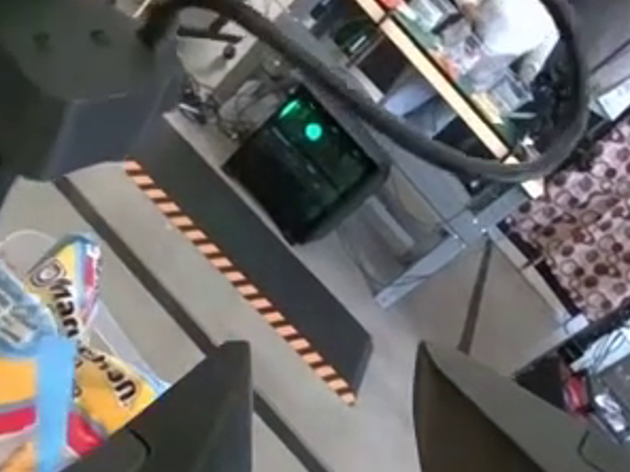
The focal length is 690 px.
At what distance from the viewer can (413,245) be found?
9.957 ft

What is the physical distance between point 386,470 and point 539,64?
6.094ft

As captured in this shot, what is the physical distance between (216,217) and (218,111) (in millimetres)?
740

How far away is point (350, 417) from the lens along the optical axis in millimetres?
2181

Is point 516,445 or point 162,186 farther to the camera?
point 162,186

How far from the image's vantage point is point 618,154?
368.9cm

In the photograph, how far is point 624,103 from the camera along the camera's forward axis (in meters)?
3.622

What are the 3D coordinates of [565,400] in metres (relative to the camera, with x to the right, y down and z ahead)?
(0.988, 0.656, 2.783)

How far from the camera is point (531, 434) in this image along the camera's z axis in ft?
0.242

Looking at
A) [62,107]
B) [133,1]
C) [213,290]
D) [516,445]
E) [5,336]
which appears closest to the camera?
[516,445]

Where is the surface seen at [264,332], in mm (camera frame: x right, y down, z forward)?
(-159, 303, 2147)

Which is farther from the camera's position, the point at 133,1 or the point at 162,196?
the point at 133,1

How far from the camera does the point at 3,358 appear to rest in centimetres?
25.5

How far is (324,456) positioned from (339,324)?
64.1 cm

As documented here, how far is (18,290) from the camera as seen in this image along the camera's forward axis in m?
0.262

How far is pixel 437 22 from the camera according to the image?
279.8cm

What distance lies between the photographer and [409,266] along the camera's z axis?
2985 mm

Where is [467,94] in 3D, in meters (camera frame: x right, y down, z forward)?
(0.540, -0.506, 2.524)

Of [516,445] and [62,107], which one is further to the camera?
[62,107]

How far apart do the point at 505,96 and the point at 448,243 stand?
2.059 feet

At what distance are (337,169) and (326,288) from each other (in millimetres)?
453

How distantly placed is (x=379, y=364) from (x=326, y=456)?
2.175 ft

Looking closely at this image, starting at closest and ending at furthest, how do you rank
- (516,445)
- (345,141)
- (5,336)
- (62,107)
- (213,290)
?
(516,445)
(62,107)
(5,336)
(213,290)
(345,141)
